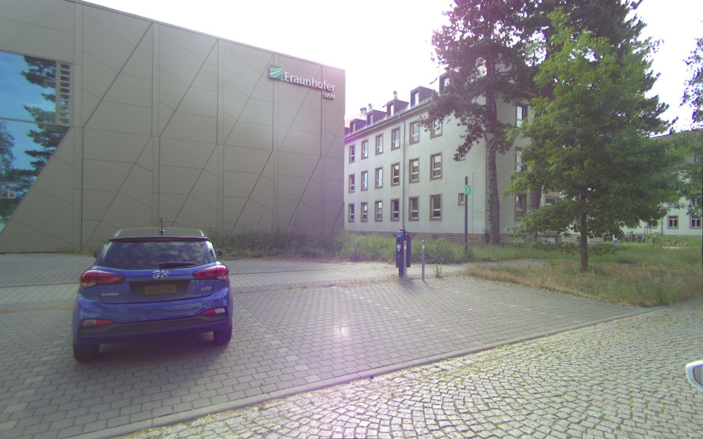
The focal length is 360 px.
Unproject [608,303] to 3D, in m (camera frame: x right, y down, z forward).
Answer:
(5.48, 1.67, 7.76)

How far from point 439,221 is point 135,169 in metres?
22.5

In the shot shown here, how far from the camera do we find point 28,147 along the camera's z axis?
33064 millimetres

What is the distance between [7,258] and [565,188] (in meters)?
17.5

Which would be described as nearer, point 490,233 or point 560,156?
point 560,156

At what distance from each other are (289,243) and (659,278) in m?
12.2

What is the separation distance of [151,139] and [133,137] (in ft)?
2.25

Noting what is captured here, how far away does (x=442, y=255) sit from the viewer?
1475 cm

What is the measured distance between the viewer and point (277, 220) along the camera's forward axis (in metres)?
18.8

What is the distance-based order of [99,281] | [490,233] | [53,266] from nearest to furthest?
[99,281], [53,266], [490,233]

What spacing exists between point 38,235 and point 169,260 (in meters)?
14.0

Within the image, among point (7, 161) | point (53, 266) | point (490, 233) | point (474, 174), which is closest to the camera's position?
point (53, 266)

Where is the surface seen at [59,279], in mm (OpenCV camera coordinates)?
(-7083, 1328, 8652)

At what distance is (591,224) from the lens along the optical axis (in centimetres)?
1012

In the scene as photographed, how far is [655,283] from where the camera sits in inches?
330

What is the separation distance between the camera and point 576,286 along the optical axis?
29.8 feet

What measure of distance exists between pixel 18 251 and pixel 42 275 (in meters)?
6.44

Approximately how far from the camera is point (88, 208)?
14837 mm

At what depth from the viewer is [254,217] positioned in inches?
719

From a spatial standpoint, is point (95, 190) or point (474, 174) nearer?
point (95, 190)

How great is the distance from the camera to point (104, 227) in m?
15.1

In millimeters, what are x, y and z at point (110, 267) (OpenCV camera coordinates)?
(-2697, 486, 3982)

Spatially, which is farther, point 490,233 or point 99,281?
point 490,233
